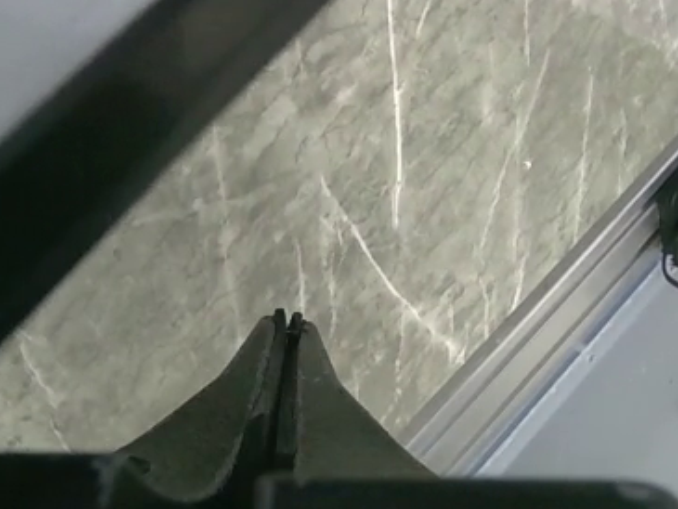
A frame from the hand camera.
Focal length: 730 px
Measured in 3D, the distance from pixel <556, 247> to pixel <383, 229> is 13.2 centimeters.
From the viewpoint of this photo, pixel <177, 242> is 23.8 centimeters away.
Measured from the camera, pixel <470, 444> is 40.1 centimeters away.
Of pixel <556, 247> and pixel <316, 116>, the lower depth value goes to pixel <316, 116>.
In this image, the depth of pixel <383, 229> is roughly 29.8 centimeters.
